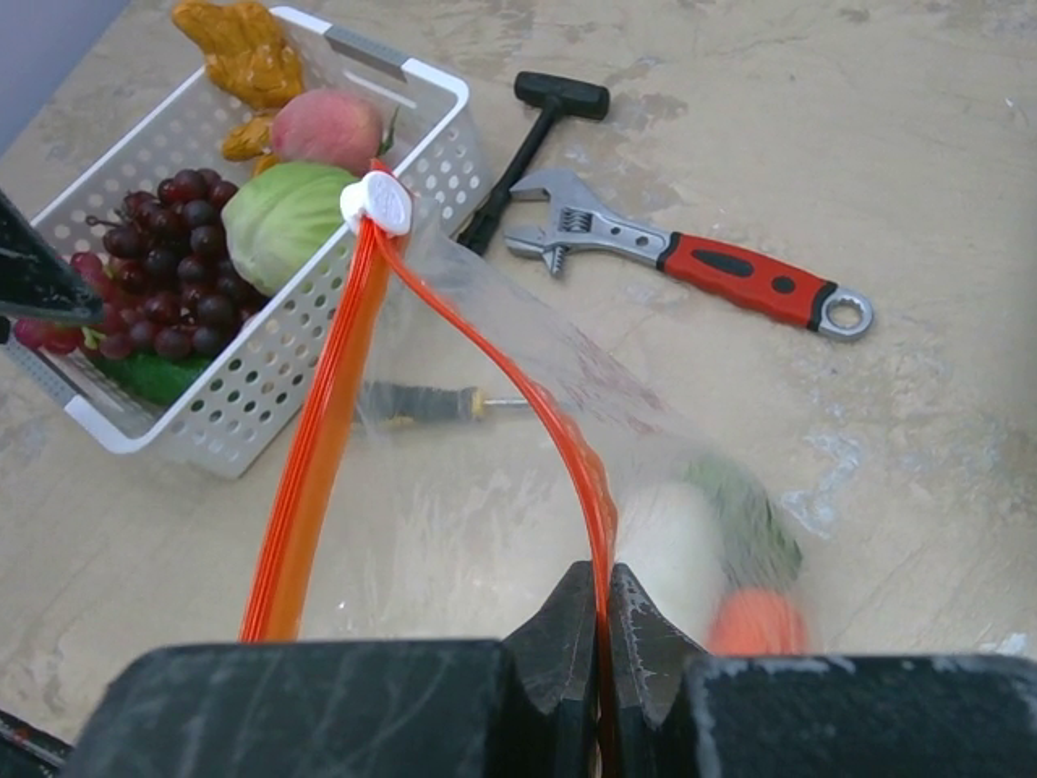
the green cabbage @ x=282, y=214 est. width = 84 mm
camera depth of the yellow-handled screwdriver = 433 mm
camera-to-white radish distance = 328 mm
